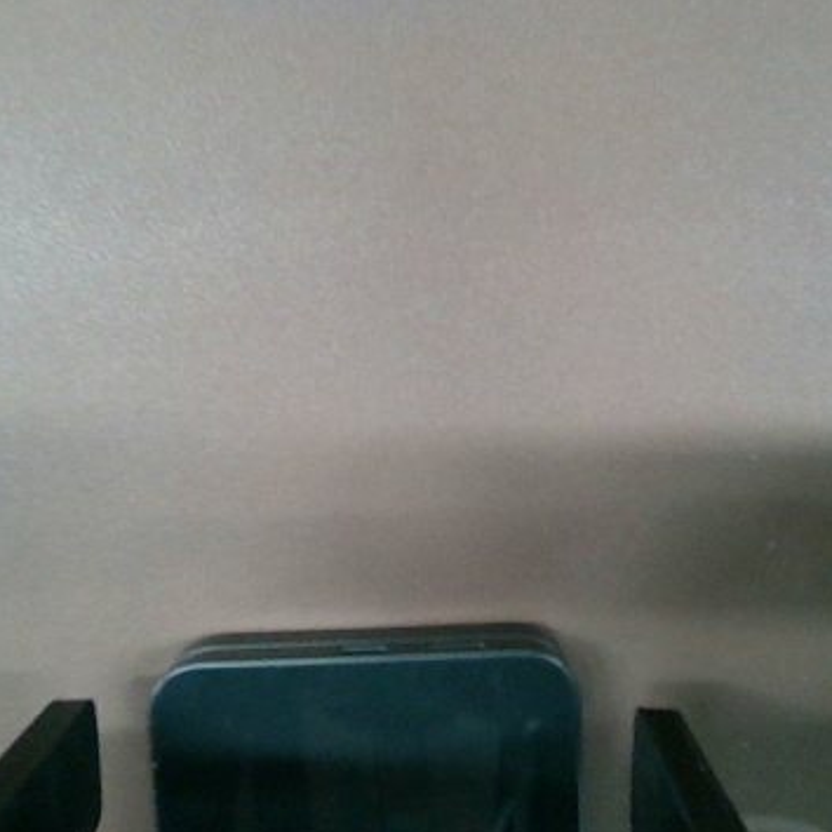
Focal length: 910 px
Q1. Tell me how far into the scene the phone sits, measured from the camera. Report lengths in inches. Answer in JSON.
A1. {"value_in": 6}

